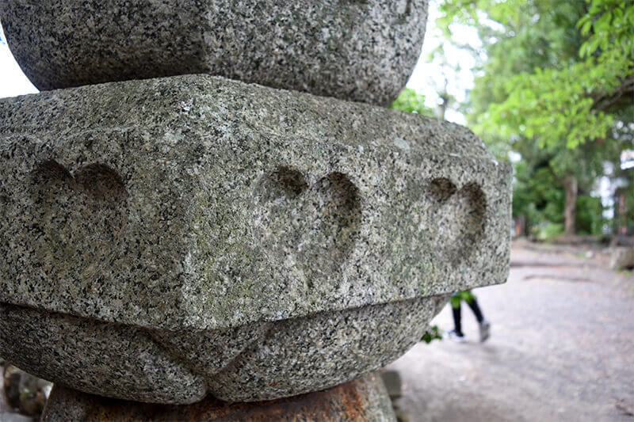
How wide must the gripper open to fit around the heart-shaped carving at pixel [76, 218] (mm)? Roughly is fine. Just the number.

113

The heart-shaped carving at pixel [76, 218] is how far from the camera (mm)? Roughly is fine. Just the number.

860

